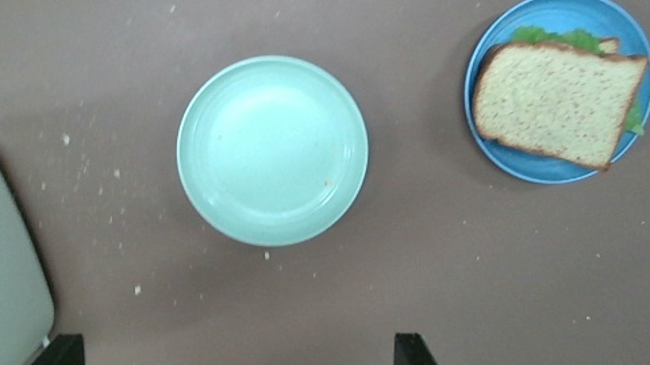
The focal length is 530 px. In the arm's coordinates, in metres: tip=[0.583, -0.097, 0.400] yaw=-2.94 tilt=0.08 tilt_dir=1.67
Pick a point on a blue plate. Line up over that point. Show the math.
Blue plate: pixel (272, 139)
Going straight down, the gripper lands at: (267, 141)
Gap right in the image ≈ 0.005 m
Gap up in the image ≈ 0.002 m
Image right, in the arm's axes = (cos(yaw), sin(yaw)) = (cos(-2.94), sin(-2.94)) = (-0.980, -0.200)
Image up, in the arm's axes = (-sin(yaw), cos(yaw)) = (0.200, -0.980)
Move = gap right × image right + gap up × image up = 0.005 × (-0.980, -0.200) + 0.002 × (0.200, -0.980) = (-0.004, -0.003) m
Target = tip + move = (0.583, -0.097) + (-0.004, -0.003) = (0.579, -0.100) m
Distance to move = √((-0.004)² + (-0.003)²) = 0.005 m
Lined up before the move (within 0.02 m)? 0.005 < 0.02, so yes
